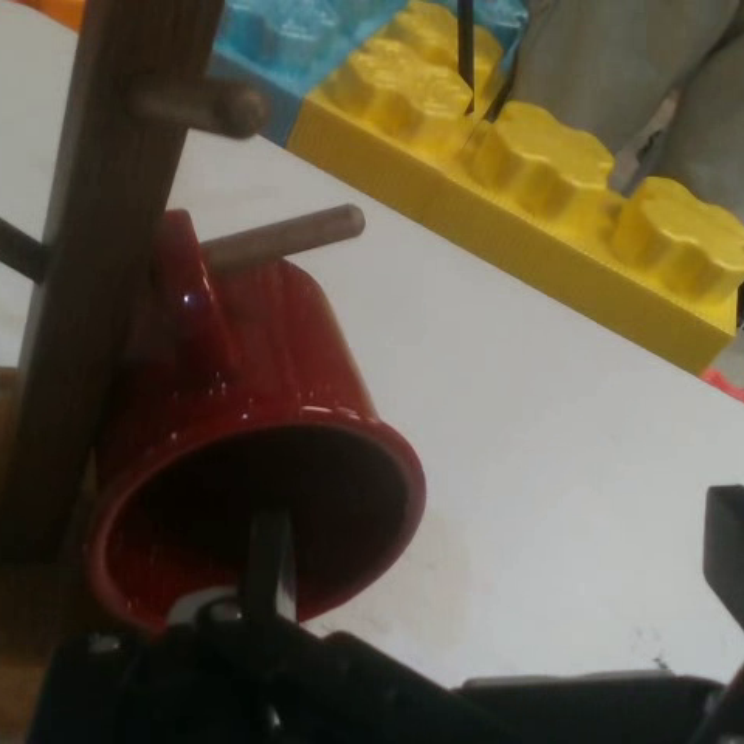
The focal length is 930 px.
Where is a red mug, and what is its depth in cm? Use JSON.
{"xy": [242, 414], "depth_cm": 24.3}
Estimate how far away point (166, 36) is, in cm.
19.5
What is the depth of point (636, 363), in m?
0.577
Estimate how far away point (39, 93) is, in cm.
54.8
